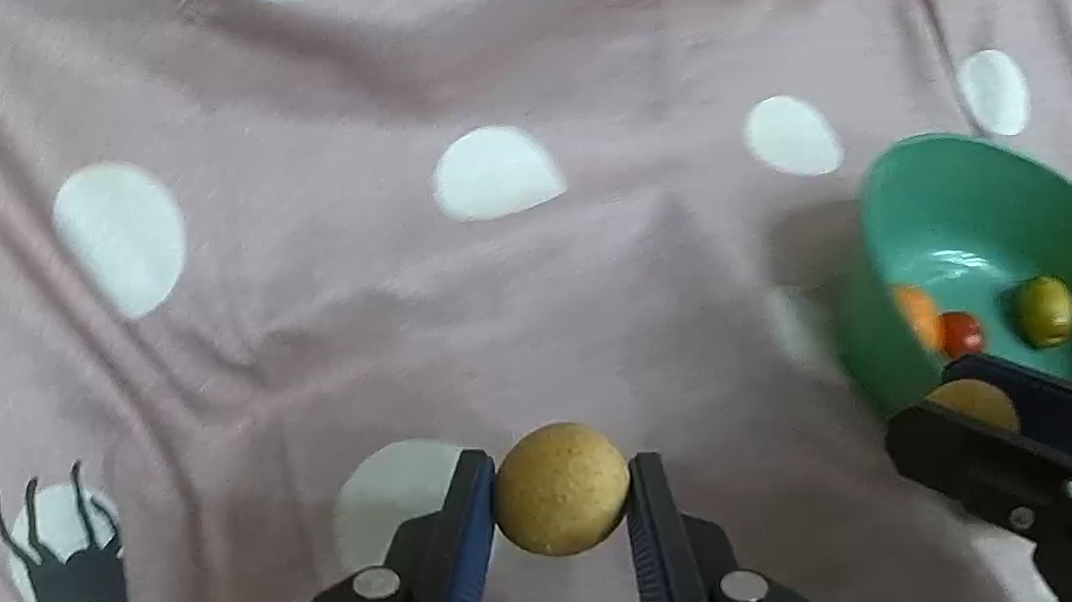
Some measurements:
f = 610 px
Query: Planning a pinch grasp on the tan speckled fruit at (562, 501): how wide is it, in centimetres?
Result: My estimate is 2.5 cm.
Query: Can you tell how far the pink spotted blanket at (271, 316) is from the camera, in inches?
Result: The pink spotted blanket at (271, 316) sits about 9.8 in away.
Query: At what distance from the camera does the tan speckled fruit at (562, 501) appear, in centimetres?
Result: 10.5 cm or so.
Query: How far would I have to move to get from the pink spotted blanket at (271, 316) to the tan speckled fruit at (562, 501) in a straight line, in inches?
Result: I get 7.8 in.
